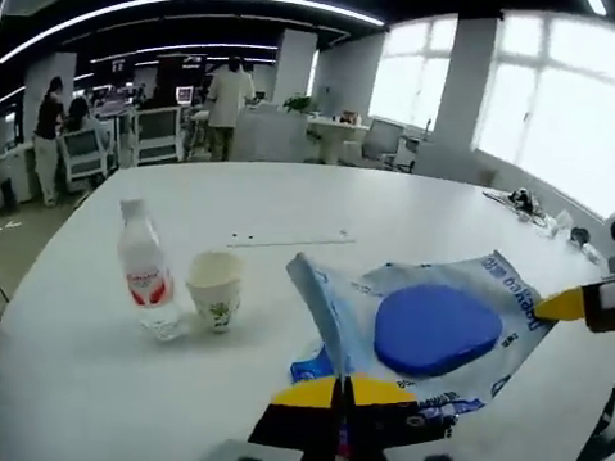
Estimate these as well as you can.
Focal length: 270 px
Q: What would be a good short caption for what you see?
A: A white table in a busy office holds several items, including a blue object on crinkled packaging.
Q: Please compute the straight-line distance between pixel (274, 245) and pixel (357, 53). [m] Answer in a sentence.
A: I get 5.55 m.
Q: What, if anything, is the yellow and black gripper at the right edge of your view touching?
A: It appears to be touching the edge of the crinkled, pale blue packaging.
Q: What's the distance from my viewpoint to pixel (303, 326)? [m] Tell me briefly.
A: Looks like 0.34 m.
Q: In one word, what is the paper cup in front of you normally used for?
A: Drinking
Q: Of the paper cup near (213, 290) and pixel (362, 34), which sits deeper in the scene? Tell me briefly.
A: Pixel (362, 34).
